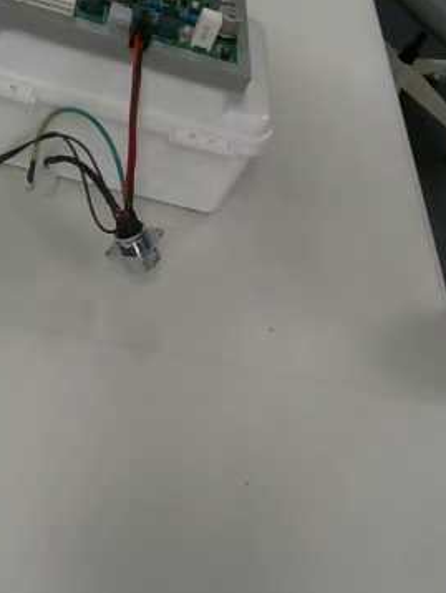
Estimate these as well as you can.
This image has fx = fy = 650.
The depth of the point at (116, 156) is 47.7 centimeters.
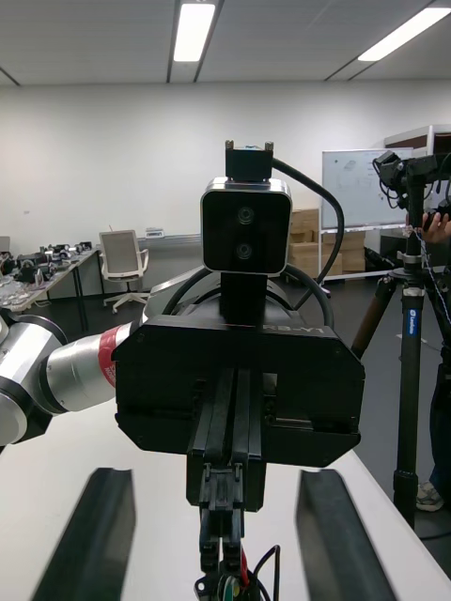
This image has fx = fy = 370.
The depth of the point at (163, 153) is 484.7 centimeters.
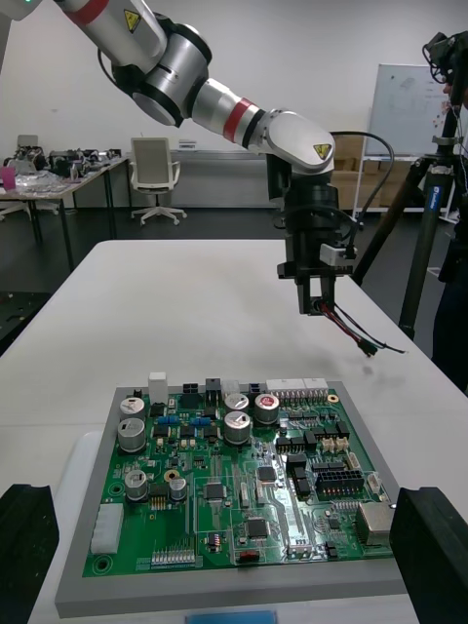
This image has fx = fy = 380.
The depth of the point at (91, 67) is 452.6 centimeters.
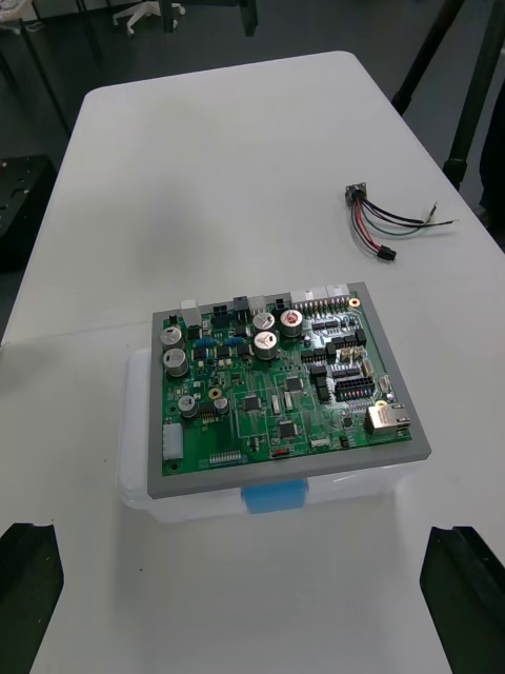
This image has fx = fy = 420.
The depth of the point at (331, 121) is 86.5 centimeters.
